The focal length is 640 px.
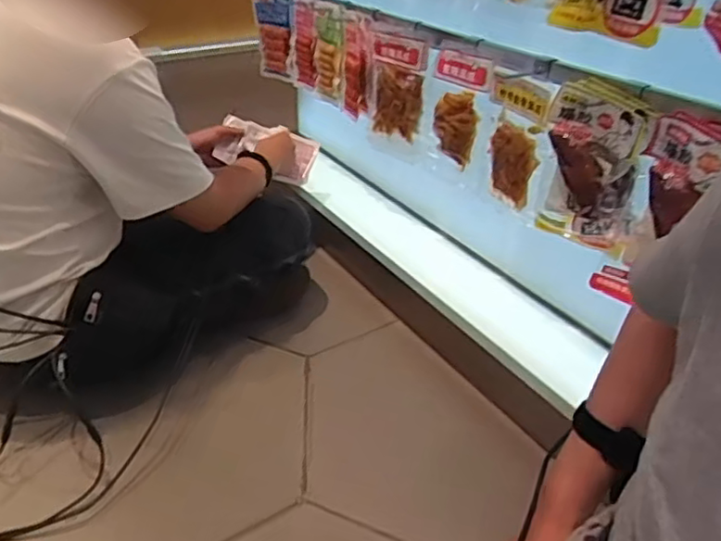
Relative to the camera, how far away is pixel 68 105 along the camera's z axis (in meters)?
0.81

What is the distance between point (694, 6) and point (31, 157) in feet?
2.81

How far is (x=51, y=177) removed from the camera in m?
0.85

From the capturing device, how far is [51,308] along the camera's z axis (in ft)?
3.02

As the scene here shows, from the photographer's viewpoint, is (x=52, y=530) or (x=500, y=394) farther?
(x=500, y=394)

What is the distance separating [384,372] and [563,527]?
1.880 feet

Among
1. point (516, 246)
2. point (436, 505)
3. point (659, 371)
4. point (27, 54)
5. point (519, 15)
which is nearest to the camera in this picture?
point (659, 371)

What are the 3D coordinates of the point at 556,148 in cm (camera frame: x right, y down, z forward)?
(27.3, -17.0, 89.3)

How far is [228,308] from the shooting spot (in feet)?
3.54

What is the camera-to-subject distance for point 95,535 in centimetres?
80.8

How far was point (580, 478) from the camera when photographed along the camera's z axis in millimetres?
541

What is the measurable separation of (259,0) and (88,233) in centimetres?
92.1

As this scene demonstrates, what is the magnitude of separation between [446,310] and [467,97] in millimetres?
376

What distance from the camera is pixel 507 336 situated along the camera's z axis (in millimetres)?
1077

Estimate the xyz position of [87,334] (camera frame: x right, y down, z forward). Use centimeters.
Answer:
(-39.4, 9.3, 92.4)

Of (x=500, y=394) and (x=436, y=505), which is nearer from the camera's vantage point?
(x=436, y=505)

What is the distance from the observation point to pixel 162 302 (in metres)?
0.99

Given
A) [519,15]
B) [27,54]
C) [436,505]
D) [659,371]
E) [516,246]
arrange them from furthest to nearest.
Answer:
1. [516,246]
2. [519,15]
3. [436,505]
4. [27,54]
5. [659,371]

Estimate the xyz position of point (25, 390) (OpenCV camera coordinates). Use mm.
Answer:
(-523, 187, 999)

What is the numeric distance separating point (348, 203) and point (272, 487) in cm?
74.4

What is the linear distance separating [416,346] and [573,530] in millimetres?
625

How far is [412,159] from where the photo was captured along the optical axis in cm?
129.4

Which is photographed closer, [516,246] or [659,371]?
[659,371]
